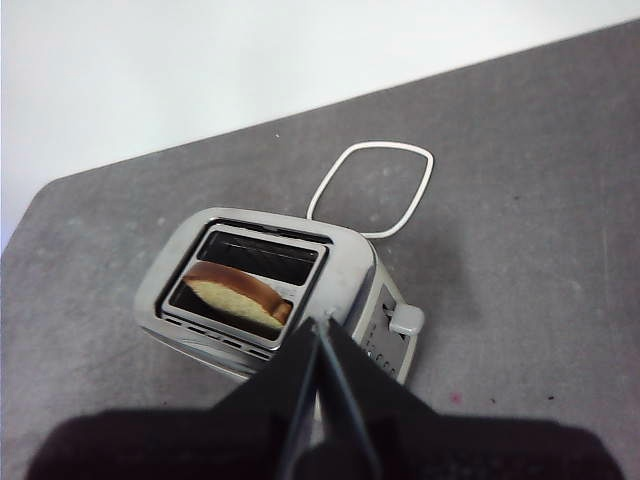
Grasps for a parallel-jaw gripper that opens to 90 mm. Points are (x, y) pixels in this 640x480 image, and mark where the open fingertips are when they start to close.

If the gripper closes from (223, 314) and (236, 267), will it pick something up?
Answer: Yes

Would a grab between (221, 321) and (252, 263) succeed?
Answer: Yes

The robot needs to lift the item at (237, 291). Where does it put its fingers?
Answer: [[224, 312], [247, 270]]

